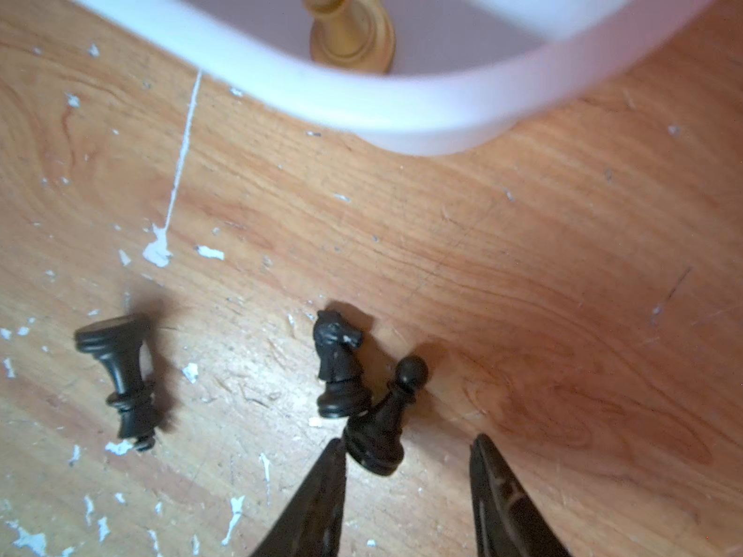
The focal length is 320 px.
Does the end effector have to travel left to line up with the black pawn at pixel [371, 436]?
yes
